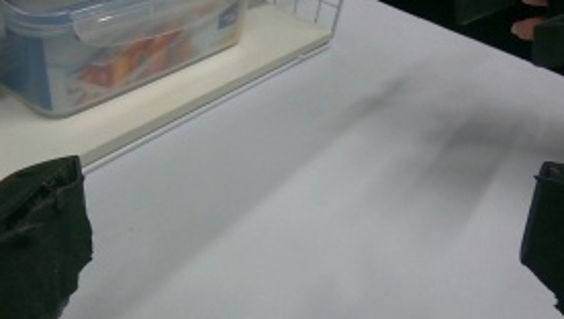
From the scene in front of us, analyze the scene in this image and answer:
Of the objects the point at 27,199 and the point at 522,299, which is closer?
the point at 27,199

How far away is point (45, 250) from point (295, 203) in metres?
0.202

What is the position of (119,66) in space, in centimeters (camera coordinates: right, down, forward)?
(-10.1, -5.8, 27.0)

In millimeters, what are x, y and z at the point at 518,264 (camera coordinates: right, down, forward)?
(135, 60, 259)

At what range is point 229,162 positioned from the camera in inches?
11.06

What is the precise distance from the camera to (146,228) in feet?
0.752

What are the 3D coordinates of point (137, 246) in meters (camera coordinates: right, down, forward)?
(-0.072, 0.044, 0.219)

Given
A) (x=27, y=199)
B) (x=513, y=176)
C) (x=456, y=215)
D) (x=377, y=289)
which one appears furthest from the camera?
(x=513, y=176)

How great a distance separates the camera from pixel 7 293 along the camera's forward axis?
2.32 inches

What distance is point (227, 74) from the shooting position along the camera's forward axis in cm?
33.6

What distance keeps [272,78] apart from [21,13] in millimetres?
200

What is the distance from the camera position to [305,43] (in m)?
0.400

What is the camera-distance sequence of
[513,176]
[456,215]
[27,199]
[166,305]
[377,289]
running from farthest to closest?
[513,176] > [456,215] > [377,289] > [166,305] > [27,199]

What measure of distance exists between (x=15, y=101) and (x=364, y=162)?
227 mm

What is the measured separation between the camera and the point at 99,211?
231mm

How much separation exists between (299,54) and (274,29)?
0.038 meters

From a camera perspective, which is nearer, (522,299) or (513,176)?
(522,299)

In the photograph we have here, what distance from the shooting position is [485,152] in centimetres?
34.3

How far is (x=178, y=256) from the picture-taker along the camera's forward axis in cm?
21.9

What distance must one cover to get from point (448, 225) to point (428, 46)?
271 millimetres

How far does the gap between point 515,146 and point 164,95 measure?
274mm

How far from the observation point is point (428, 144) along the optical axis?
338 millimetres

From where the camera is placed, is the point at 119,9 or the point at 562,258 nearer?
the point at 562,258
